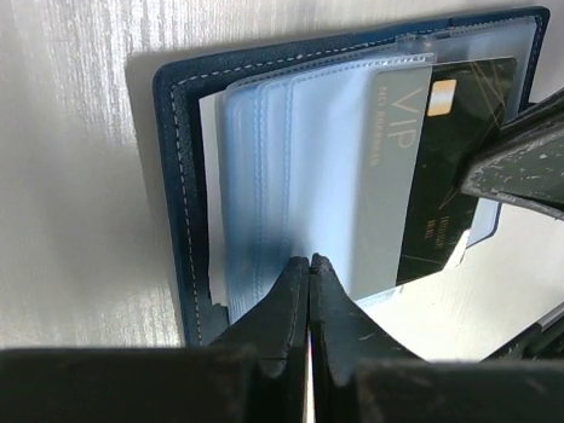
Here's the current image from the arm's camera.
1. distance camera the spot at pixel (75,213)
around 107 millimetres
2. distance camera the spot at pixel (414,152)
around 151 millimetres
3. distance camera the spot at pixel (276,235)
around 135 millimetres
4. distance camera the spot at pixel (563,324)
around 389 millimetres
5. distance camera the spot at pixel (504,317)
around 310 millimetres
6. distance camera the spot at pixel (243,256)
around 132 millimetres
